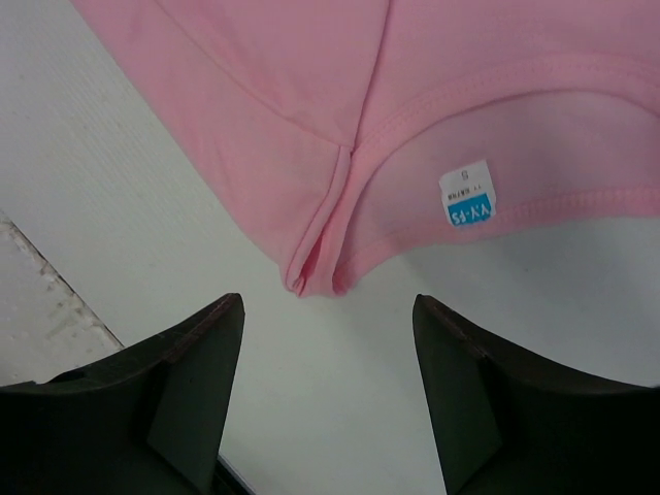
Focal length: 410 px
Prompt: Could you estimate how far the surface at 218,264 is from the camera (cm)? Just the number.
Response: 26.3

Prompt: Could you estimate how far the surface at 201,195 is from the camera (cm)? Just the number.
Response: 24.4

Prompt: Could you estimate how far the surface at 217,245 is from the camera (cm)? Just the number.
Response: 25.7

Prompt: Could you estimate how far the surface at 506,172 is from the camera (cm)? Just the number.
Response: 18.6

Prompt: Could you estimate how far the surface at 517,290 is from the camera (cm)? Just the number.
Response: 21.1

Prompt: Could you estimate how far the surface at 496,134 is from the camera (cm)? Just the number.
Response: 18.1

